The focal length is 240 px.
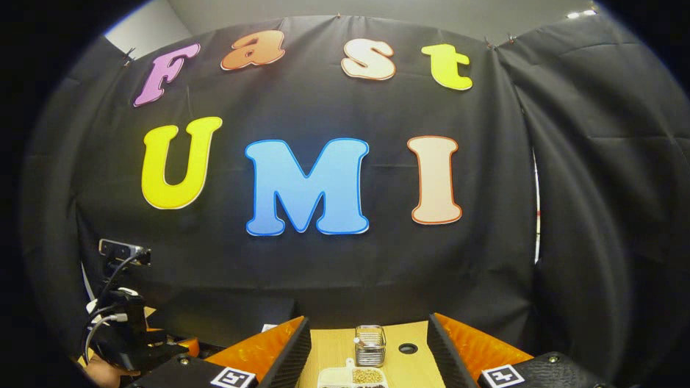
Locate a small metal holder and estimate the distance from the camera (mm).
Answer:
[369, 346], 436 mm

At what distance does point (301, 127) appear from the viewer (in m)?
0.573

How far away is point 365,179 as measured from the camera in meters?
0.586

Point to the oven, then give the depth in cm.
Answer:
(225, 315), 50.7 cm

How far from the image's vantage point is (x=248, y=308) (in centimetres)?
52.2

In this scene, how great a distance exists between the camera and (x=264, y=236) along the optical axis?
54.9 cm

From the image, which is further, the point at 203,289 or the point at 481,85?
the point at 481,85

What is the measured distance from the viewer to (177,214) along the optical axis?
0.517 meters

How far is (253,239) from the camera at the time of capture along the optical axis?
1.786 feet

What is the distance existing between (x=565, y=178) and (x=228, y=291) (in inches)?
41.99

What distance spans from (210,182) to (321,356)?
0.561 meters

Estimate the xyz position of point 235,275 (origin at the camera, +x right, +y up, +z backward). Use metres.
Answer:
(-0.283, -0.224, -0.528)

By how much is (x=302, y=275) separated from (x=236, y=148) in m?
0.397

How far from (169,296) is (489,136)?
3.615 ft

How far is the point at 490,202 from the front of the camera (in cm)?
62.5

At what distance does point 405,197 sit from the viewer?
1.959 feet

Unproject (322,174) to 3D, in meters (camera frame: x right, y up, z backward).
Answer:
(-0.053, 0.054, -0.570)
